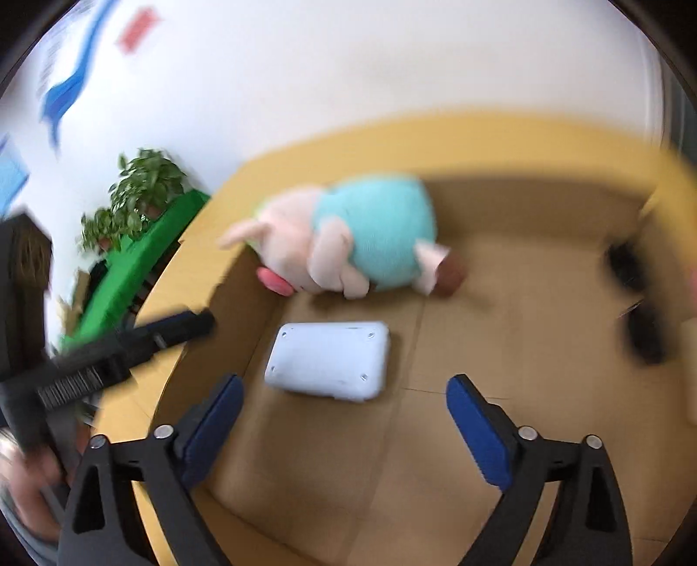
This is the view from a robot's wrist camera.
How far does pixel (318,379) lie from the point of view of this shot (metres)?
0.19 m.

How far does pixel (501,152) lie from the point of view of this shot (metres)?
0.32 m.

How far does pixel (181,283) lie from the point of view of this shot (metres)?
0.45 m.

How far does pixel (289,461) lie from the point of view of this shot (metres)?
0.19 m.

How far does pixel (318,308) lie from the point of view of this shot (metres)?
0.27 m.

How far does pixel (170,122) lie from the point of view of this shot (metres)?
0.66 m.

